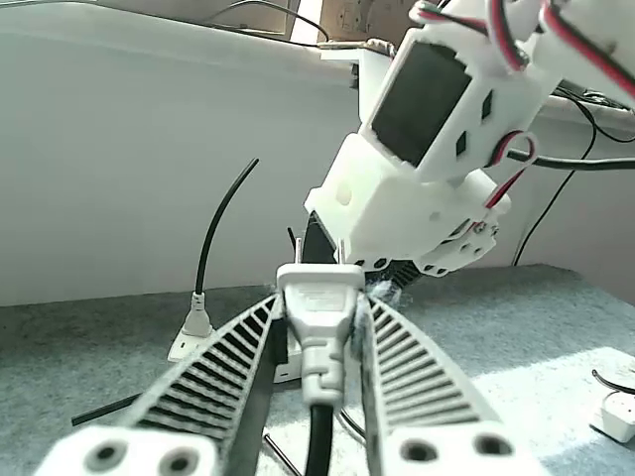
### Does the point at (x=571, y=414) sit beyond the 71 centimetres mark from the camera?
no

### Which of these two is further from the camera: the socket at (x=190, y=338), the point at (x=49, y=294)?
the point at (x=49, y=294)

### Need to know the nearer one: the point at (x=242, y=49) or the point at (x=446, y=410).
the point at (x=446, y=410)

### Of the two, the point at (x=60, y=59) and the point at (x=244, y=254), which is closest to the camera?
the point at (x=60, y=59)

